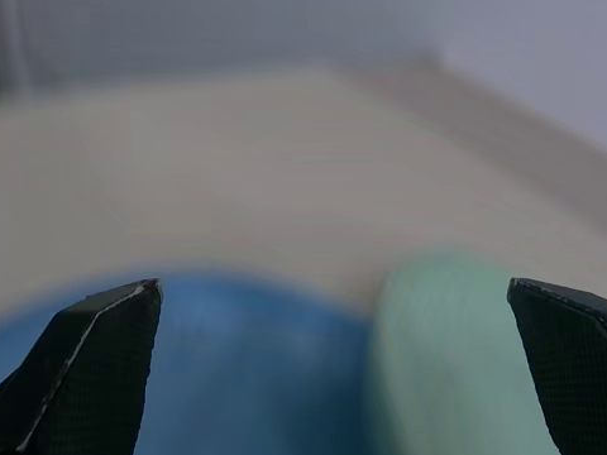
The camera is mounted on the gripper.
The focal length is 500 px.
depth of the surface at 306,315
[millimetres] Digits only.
206
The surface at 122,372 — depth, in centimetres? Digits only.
7.9
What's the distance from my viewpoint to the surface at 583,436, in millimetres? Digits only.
78
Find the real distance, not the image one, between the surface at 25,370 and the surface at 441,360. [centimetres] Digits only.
17.0
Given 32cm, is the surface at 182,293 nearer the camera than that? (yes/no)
yes
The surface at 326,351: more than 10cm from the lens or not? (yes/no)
yes
